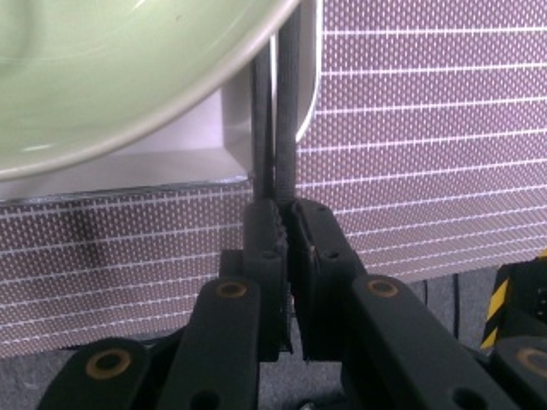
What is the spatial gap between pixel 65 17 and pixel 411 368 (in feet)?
0.353

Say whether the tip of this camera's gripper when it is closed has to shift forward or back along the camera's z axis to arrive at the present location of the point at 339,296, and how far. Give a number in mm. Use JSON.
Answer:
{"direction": "back", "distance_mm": 36}

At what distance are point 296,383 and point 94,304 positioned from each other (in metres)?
0.967

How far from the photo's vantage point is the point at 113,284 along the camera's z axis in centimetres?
13.5

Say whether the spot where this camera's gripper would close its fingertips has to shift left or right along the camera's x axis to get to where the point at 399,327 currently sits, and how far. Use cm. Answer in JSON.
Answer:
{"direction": "right", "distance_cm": 1.9}

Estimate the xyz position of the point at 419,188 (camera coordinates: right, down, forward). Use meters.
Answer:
(0.059, -0.007, 0.154)

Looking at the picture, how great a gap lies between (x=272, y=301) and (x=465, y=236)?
13.8 cm

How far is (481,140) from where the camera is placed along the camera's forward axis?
0.153 metres

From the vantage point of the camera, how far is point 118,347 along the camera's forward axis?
0.187 ft

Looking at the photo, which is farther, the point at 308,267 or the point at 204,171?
the point at 204,171

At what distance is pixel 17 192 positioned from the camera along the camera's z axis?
10.2 centimetres

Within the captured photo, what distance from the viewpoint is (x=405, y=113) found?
140mm

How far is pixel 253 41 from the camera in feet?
0.175

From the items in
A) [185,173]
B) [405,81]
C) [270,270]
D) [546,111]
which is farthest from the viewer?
[546,111]

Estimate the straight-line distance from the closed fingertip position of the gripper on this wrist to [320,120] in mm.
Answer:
44

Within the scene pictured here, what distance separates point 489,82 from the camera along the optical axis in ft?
0.481

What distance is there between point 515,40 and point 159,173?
5.49 inches

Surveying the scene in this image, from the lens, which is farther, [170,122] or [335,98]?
[335,98]

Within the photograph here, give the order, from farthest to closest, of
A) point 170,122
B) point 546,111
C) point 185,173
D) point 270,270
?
point 546,111 > point 185,173 > point 270,270 > point 170,122

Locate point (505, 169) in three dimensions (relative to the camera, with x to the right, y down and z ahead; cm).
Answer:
(9.7, -1.5, 16.2)

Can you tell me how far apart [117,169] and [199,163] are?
0.081 feet

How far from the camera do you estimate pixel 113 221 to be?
122 mm

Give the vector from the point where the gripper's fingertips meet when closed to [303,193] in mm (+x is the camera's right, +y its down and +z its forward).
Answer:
(9, -11, 26)

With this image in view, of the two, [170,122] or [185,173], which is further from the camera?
[185,173]

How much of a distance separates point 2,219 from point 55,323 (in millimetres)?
52

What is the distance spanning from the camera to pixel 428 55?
0.136m

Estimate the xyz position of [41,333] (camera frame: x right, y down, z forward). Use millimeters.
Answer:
(-93, 52, 143)
